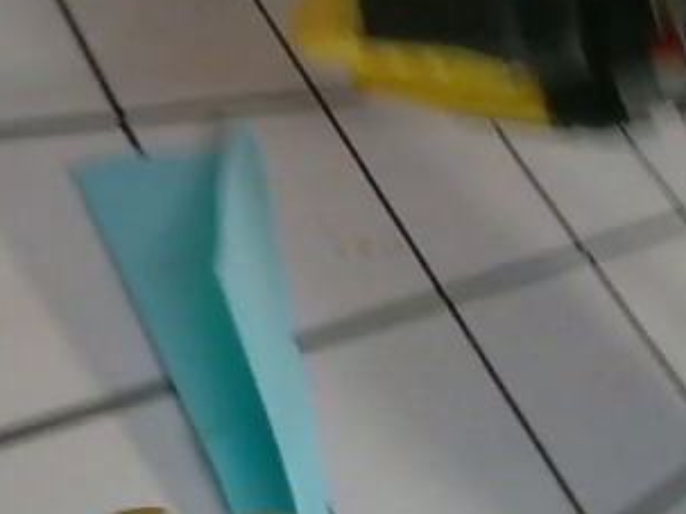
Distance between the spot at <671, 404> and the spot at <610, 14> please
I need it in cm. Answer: Around 22.9 cm.
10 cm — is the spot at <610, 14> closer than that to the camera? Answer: No.
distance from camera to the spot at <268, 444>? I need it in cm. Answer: Around 27.5 cm.
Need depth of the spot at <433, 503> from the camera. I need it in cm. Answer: Around 29.9 cm.
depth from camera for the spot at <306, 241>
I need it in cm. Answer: Around 33.4 cm.
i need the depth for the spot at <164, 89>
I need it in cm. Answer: Around 33.7 cm.
